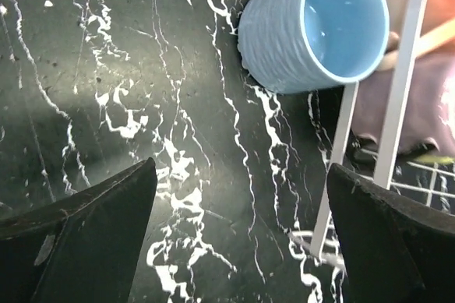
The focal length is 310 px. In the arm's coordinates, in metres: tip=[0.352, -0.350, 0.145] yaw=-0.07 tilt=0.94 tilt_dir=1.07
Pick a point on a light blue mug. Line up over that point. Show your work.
Light blue mug: pixel (314, 30)
Going straight down, the gripper lands at: (169, 146)
Gap right in the picture ≈ 0.143 m
Gap up in the picture ≈ 0.111 m
Picture right, in the arm's axes = (cos(yaw), sin(yaw)) = (cos(-0.07), sin(-0.07)) = (0.998, -0.070)
Picture up, in the arm's axes = (-sin(yaw), cos(yaw)) = (0.070, 0.998)
Move = gap right × picture right + gap up × picture up = 0.143 × (0.998, -0.070) + 0.111 × (0.070, 0.998) = (0.150, 0.101) m
Target = tip + move = (0.352, -0.350) + (0.150, 0.101) = (0.502, -0.249) m
Length of the move = √(0.150² + 0.101²) = 0.181 m
Lined up before the move (within 0.02 m)? 0.181 ≥ 0.02, so no
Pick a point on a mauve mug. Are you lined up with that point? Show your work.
Mauve mug: pixel (453, 104)
Going straight down, the gripper lands at: (169, 146)
Gap right in the picture ≈ 0.165 m
Gap up in the picture ≈ 0.034 m
Picture right, in the arm's axes = (cos(yaw), sin(yaw)) = (cos(-0.07), sin(-0.07)) = (0.998, -0.070)
Picture up, in the arm's axes = (-sin(yaw), cos(yaw)) = (0.070, 0.998)
Move = gap right × picture right + gap up × picture up = 0.165 × (0.998, -0.070) + 0.034 × (0.070, 0.998) = (0.167, 0.022) m
Target = tip + move = (0.352, -0.350) + (0.167, 0.022) = (0.519, -0.328) m
Length of the move = √(0.167² + 0.022²) = 0.168 m
Lined up (within 0.02 m)? 0.168 ≥ 0.02, so no
